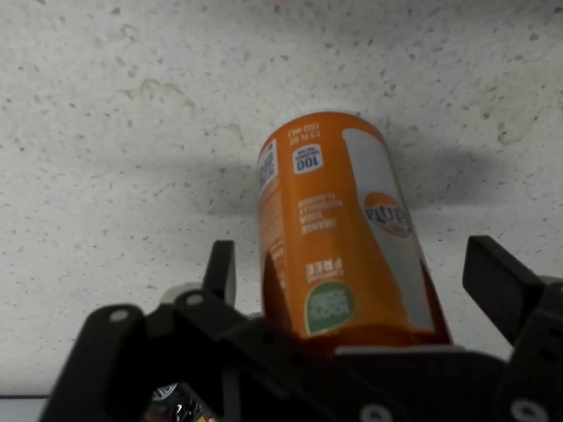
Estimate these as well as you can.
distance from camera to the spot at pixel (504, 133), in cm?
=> 18.7 centimeters
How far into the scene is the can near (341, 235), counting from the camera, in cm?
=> 13.1 centimeters
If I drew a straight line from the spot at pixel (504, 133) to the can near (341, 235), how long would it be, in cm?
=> 10.4 centimeters
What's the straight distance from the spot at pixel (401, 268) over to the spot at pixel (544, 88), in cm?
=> 10.3 centimeters
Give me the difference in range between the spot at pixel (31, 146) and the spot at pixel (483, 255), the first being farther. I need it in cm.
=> 2.9 centimeters
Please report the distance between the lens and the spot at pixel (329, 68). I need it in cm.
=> 15.8 centimeters
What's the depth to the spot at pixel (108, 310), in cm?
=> 10.8 centimeters
